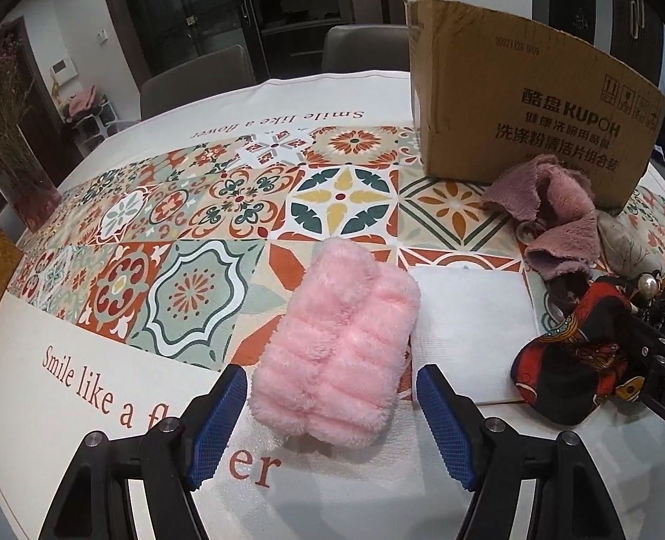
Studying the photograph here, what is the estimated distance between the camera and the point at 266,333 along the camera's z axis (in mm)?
158

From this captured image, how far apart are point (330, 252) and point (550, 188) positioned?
0.503ft

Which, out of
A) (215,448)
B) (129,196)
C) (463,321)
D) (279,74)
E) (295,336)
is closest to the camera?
(215,448)

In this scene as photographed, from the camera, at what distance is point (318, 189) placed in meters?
0.234

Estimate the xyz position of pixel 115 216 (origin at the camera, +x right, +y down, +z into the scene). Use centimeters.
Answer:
(-27.7, -7.6, 28.3)

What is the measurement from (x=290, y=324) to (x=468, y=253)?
131mm

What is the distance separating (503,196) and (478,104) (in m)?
0.069

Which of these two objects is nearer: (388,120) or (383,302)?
(383,302)

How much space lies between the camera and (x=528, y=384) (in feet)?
0.374

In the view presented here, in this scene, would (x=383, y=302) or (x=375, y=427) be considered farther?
(x=383, y=302)

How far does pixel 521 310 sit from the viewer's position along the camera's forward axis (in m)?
0.143

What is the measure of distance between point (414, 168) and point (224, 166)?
204 millimetres

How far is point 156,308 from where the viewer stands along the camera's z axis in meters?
0.181

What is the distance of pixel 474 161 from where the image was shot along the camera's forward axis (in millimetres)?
198

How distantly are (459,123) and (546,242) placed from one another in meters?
0.103

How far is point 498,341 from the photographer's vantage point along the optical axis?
134 millimetres

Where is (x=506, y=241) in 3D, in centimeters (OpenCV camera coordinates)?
(12.5, -2.3, 17.8)

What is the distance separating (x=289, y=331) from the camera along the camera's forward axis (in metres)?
0.105

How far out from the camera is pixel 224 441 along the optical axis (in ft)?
0.264

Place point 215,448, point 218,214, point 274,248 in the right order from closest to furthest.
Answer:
point 215,448, point 274,248, point 218,214

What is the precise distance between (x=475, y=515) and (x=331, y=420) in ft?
0.211

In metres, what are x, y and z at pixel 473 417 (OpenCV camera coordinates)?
(0.045, 0.046, 0.073)

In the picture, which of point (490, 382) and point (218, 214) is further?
point (218, 214)
